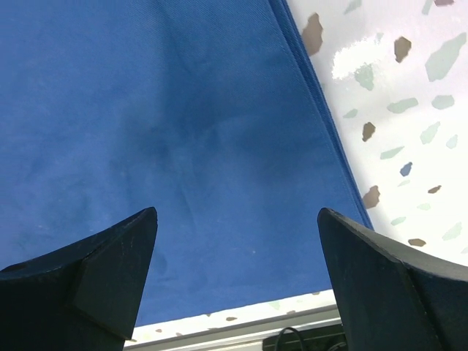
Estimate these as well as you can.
the blue cloth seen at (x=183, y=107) distance from fingertips - 7.3 cm
